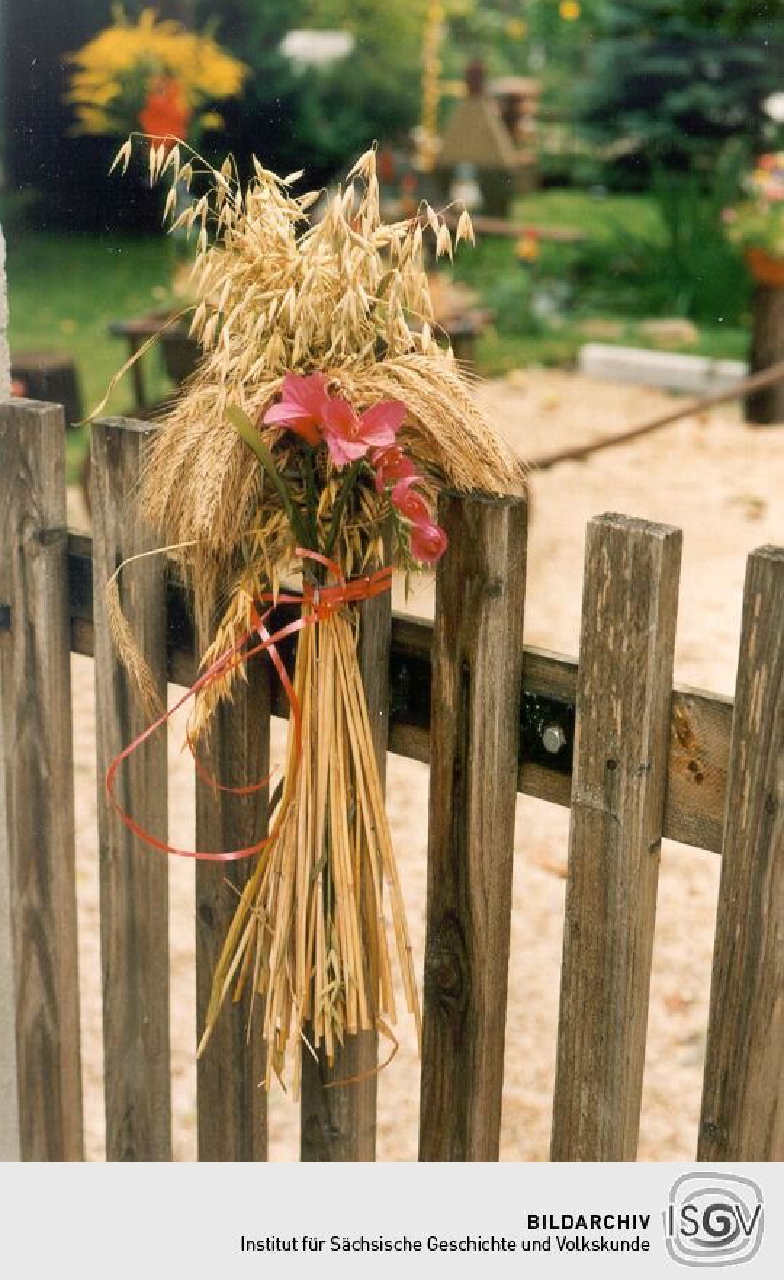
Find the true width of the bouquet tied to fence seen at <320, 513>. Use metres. 0.29
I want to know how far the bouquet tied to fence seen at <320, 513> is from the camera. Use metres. 1.61
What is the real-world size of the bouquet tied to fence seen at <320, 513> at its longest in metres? 0.63
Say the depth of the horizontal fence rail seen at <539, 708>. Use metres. 1.69
